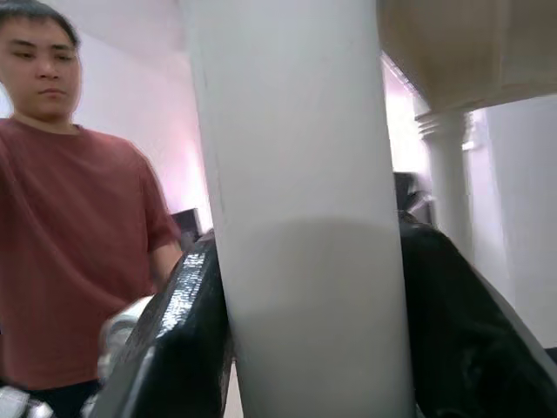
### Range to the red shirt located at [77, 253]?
About 865mm.

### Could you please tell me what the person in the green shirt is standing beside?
The shirt is reddish, not green; a white cylinder is nearby.

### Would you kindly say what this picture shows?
It shows a close-up of a white cylinder between black gripper fingers, with a person standing on the left in a light-coloured room.

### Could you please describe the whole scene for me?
A smooth white cylindrical object fills the middle of the view, with shiny black gripper fingers on either side of it. A person with short dark hair stands to the left, in a room with pale walls. A decorative column is visible in the background on the right.

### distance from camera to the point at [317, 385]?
About 62mm.

